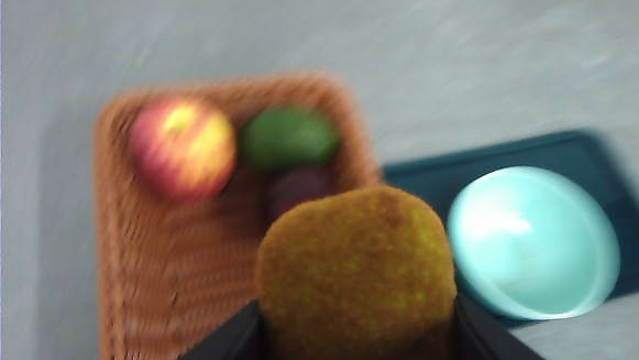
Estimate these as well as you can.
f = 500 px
> Is the dark tray near <575, 153> positioned on the left of my jaws?
No
> If the dark tray near <575, 153> were slid to the woven basket near <177, 262>, which way would it move in the image, down or up?
down
> In this photo, which way must the dark tray near <575, 153> travel vertically to reach the green bowl near <536, 251>: up or down?
down
